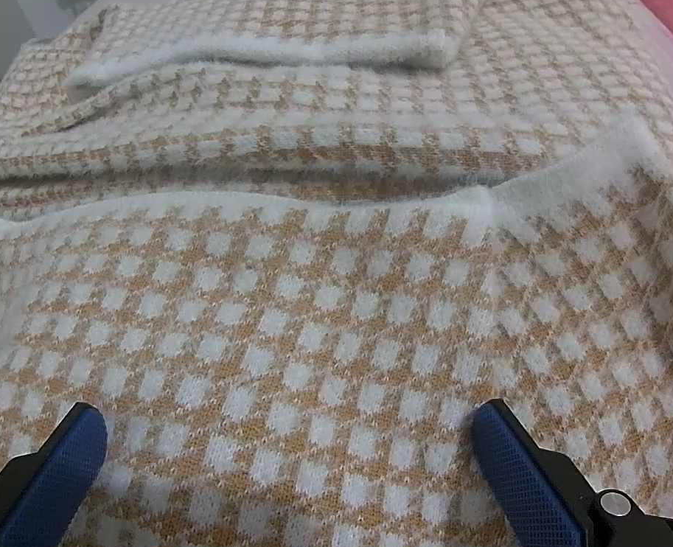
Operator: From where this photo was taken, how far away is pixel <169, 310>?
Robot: 12.2 centimeters
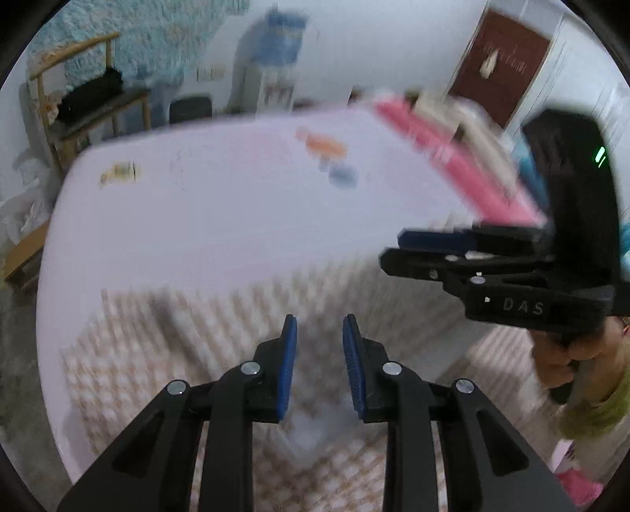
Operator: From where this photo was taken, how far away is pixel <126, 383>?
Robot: 9.6 centimeters
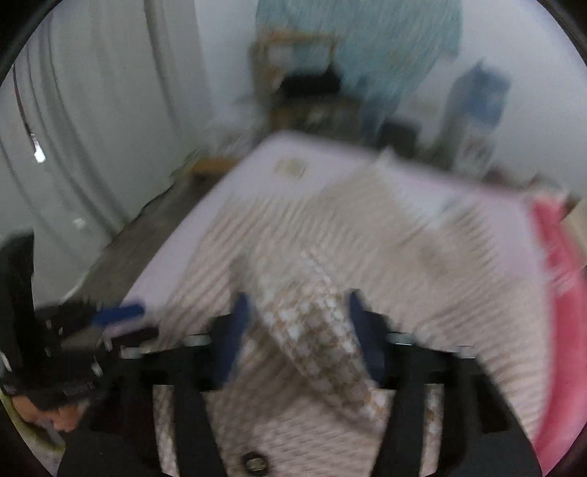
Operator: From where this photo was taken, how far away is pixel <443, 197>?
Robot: 32.4 centimeters
